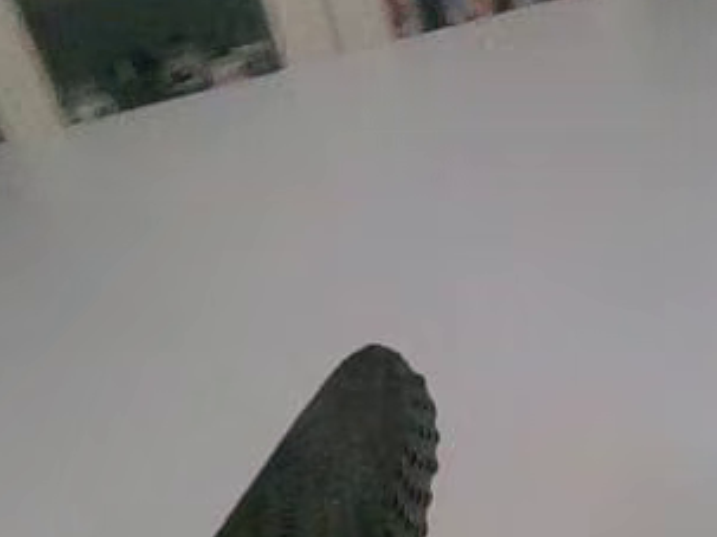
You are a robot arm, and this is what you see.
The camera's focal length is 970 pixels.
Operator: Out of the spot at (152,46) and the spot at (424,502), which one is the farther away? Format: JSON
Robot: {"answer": "spot at (152,46)"}
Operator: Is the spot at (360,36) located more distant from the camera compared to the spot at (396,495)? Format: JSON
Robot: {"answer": true}
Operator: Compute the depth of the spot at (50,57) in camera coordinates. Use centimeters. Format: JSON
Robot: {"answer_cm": 94.2}
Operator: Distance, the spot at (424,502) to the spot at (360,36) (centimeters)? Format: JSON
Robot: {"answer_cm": 88.4}
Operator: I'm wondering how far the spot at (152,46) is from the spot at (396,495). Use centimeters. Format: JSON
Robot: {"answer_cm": 93.0}
